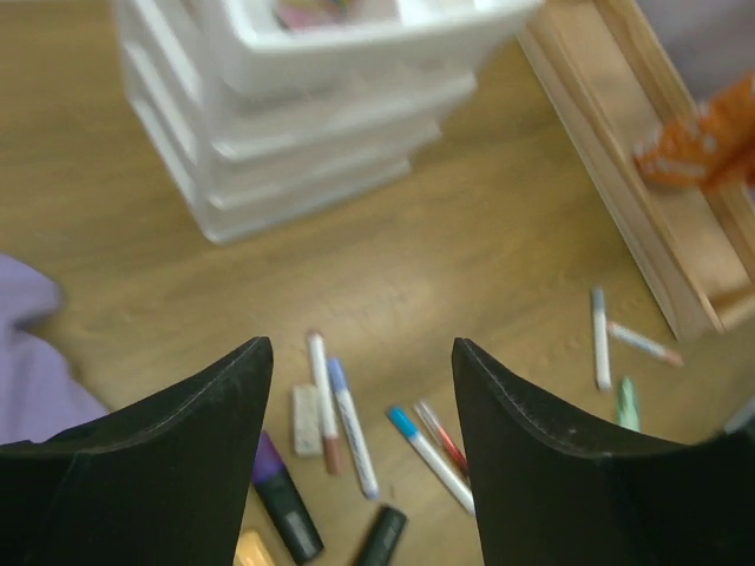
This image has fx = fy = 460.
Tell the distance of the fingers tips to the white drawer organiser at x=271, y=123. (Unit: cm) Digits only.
19.7
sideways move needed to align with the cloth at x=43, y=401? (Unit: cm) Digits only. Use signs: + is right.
-20.9
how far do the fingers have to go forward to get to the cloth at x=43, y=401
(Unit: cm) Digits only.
5.0
